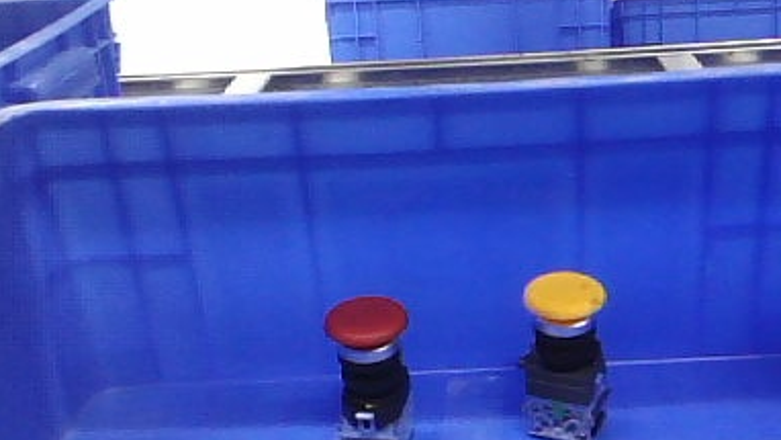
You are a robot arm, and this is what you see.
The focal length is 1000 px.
What would you say the width of the red button near (369, 328) is? Reply in plain English.
=> The red button near (369, 328) is roughly 1.5 inches across.
Where along the depth axis is the red button near (369, 328), counting from the camera? Reply in plain English.
=> Relative to the camera, the red button near (369, 328) sits at a depth of 18.0 inches.
How far off is the yellow button near (567, 299) from whoever took this picture? Reply in plain English.
=> Measured from the camera, the yellow button near (567, 299) is 18.4 inches away.
